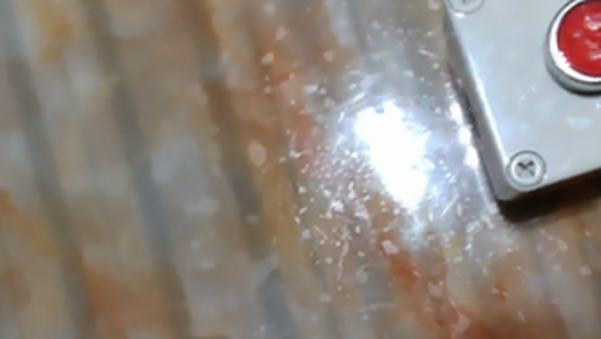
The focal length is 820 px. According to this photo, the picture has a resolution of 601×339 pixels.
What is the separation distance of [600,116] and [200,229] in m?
0.182

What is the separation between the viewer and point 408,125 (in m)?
0.359

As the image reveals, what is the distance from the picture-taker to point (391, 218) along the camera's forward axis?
0.356 meters

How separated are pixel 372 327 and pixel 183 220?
9.8 centimetres

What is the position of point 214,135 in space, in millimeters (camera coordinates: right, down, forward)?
(-39, -16, 374)

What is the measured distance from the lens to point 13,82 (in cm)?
39.3

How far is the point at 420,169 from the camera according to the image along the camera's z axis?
0.356 meters

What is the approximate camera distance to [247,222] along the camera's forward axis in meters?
0.367

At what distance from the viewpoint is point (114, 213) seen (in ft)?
1.242

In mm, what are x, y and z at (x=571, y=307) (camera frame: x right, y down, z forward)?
(113, 57, 340)

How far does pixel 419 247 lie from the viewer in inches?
13.89

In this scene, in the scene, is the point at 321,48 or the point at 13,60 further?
the point at 13,60

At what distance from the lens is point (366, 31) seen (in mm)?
366

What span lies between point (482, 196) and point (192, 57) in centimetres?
14.4

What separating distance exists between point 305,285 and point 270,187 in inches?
1.83

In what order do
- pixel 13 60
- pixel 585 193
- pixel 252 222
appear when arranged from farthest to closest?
pixel 13 60, pixel 252 222, pixel 585 193

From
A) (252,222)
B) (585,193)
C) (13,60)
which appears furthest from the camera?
(13,60)

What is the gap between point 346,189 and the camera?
0.361m

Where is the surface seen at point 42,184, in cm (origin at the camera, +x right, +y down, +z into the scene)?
(-12.2, 0.7, 38.6)

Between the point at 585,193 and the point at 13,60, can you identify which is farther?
the point at 13,60

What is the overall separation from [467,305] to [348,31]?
130mm

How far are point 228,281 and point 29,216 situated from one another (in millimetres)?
102

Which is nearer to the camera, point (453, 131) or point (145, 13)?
point (453, 131)
